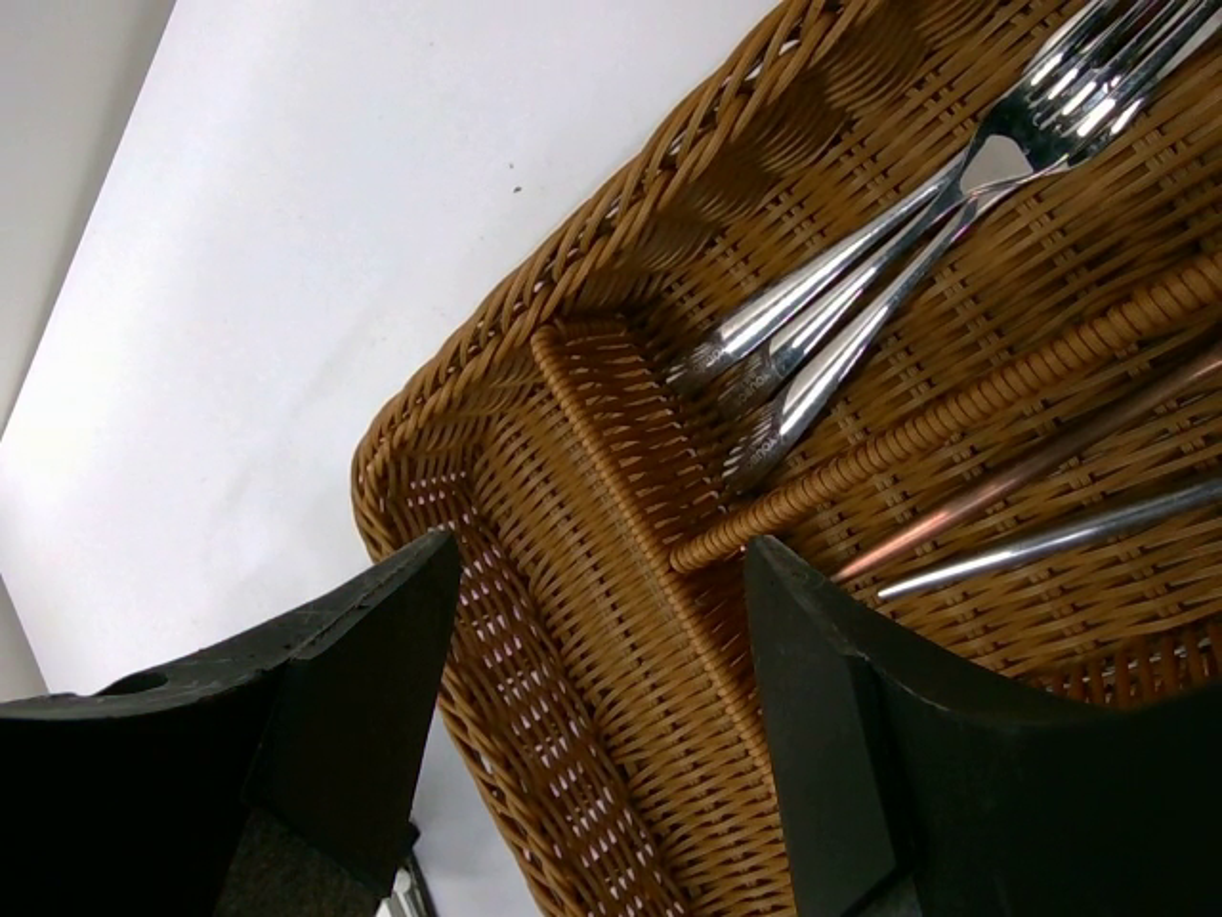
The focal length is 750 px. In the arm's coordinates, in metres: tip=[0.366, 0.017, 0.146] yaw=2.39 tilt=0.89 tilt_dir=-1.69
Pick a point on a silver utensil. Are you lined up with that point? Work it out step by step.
Silver utensil: pixel (1096, 526)
Spot straight below the gripper: (832, 454)
Error right in the picture ≈ 0.077 m
Error up in the picture ≈ -0.010 m
Picture right, in the arm's axes = (cos(yaw), sin(yaw)) = (cos(2.39), sin(2.39)) = (-0.731, 0.683)
Picture up, in the arm's axes = (-sin(yaw), cos(yaw)) = (-0.683, -0.731)
Move = error right * picture right + error up * picture up = 0.077 * (-0.731, 0.683) + (-0.010) * (-0.683, -0.731) = (-0.049, 0.060) m
Target = tip + move = (0.366, 0.017) + (-0.049, 0.060) = (0.317, 0.077) m
Length of the move = sqrt((-0.049)^2 + 0.060^2) = 0.077 m
Lined up (within 0.02 m)? 0.077 >= 0.02, so no
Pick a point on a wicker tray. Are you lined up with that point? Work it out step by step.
Wicker tray: pixel (600, 688)
Spot straight below the gripper: (832, 454)
Error right in the picture ≈ -0.094 m
Error up in the picture ≈ -0.111 m
Picture right, in the arm's axes = (cos(yaw), sin(yaw)) = (cos(2.39), sin(2.39)) = (-0.731, 0.683)
Picture up, in the arm's axes = (-sin(yaw), cos(yaw)) = (-0.683, -0.731)
Move = error right * picture right + error up * picture up = -0.094 * (-0.731, 0.683) + (-0.111) * (-0.683, -0.731) = (0.145, 0.017) m
Target = tip + move = (0.366, 0.017) + (0.145, 0.017) = (0.511, 0.034) m
Length of the move = sqrt(0.145^2 + 0.017^2) = 0.146 m
Lined up (within 0.02 m)? 0.146 >= 0.02, so no
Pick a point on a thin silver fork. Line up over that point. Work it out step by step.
Thin silver fork: pixel (1045, 128)
Spot straight below the gripper: (832, 454)
Error right in the picture ≈ 0.055 m
Error up in the picture ≈ 0.093 m
Picture right, in the arm's axes = (cos(yaw), sin(yaw)) = (cos(2.39), sin(2.39)) = (-0.731, 0.683)
Picture up, in the arm's axes = (-sin(yaw), cos(yaw)) = (-0.683, -0.731)
Move = error right * picture right + error up * picture up = 0.055 * (-0.731, 0.683) + 0.093 * (-0.683, -0.731) = (-0.104, -0.030) m
Target = tip + move = (0.366, 0.017) + (-0.104, -0.030) = (0.262, -0.013) m
Length of the move = sqrt((-0.104)^2 + (-0.030)^2) = 0.108 m
Lined up already (within 0.02 m)? 0.108 >= 0.02, so no
